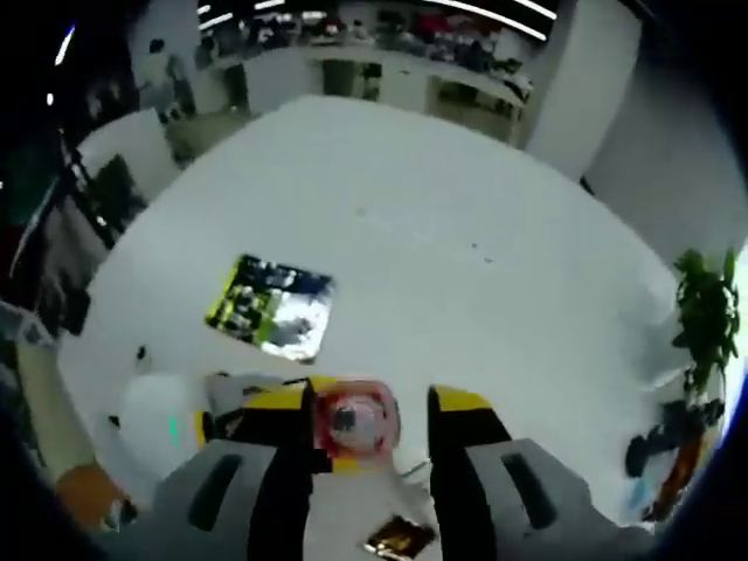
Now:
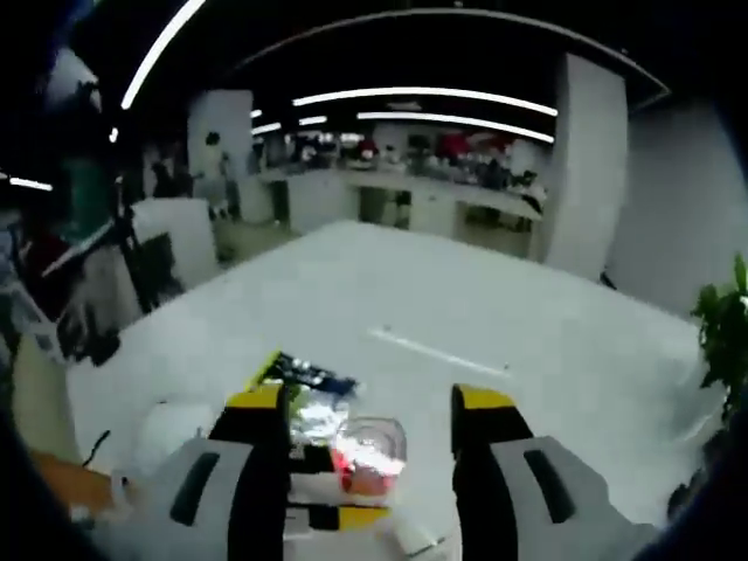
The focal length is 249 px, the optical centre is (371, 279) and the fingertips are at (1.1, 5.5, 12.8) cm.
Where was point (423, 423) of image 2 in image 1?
[403, 328]
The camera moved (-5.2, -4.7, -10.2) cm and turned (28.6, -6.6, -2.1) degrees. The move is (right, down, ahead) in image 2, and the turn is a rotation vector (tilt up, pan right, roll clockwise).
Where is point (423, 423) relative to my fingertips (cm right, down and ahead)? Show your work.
In image 1: (403, 328)
Lens distortion: too large to triangulate
Depth ≈ 29.2 cm
Right of the camera ≈ 7.1 cm
Down from the camera ≈ 19.7 cm
From the fingertips = (right, down, depth) - fingertips = (7.1, 19.7, 29.2) - (1.1, 5.5, 12.8) = (6.0, 14.2, 16.4) cm
Between the fingers? no
